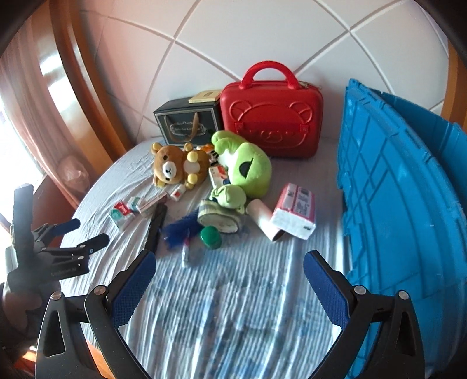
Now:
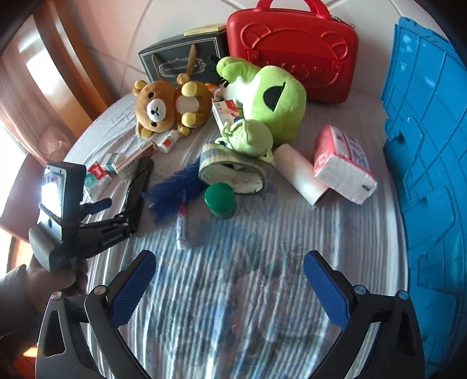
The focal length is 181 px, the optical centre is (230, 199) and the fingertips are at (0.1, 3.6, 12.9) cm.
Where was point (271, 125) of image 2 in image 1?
[245, 187]
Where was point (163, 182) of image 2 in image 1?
[174, 223]
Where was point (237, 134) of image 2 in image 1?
[221, 195]
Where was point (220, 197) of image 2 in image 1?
[210, 235]
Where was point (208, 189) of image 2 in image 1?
[203, 230]
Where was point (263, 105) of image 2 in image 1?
[239, 174]
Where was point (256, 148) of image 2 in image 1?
[233, 205]
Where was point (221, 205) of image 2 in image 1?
[211, 240]
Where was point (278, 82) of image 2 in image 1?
[248, 158]
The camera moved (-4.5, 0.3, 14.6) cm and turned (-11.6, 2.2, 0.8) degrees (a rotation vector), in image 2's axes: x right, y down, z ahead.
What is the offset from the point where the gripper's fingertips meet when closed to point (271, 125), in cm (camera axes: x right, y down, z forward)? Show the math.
In image 1: (245, 187)
Lens distortion: too large to triangulate
Depth by eye ≈ 25.3 cm
Right of the camera ≈ 6.3 cm
Down from the camera ≈ -11.2 cm
From the fingertips = (right, down, depth) − fingertips = (6.3, -11.2, 25.3) − (0.1, 3.6, 12.9) = (6.2, -14.8, 12.4) cm
Between the fingers? no
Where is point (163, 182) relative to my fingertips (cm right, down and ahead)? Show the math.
In image 1: (174, 223)
Lens distortion: small
Corrected for the turn = (174, 223) rotated by (11.6, -2.2, -0.8) degrees = (167, 187)
Shift in y = 187 − 182 = 5 px, too small to triangulate
Depth by eye ≈ 28.7 cm
Right of the camera ≈ -11.2 cm
Down from the camera ≈ -2.7 cm
From the fingertips = (right, down, depth) − fingertips = (-11.2, -2.7, 28.7) − (0.1, 3.6, 12.9) = (-11.3, -6.3, 15.8) cm
Between the fingers? no
